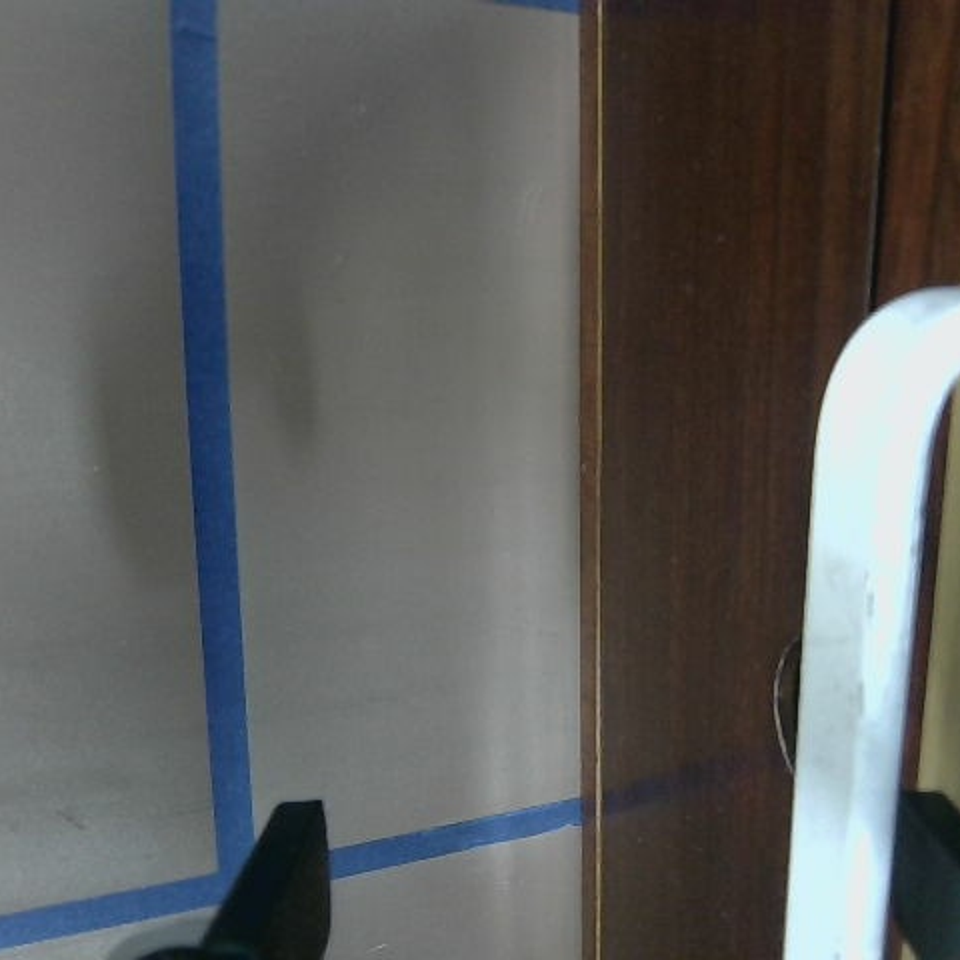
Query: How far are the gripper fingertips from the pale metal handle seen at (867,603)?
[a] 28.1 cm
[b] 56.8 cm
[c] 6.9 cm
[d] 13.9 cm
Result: [c] 6.9 cm
